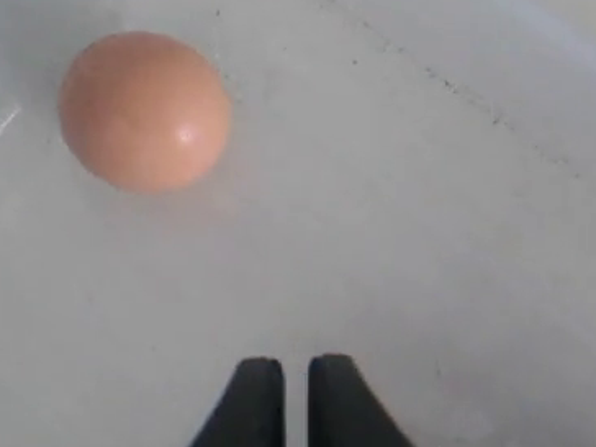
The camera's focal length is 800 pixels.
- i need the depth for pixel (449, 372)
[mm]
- 237 mm
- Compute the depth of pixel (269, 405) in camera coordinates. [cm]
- 10.0 cm
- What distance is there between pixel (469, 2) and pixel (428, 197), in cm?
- 6.4 cm
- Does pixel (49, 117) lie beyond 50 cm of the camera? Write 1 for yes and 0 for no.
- 0
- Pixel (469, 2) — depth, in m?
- 0.254 m
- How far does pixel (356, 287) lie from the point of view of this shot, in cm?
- 24.0 cm
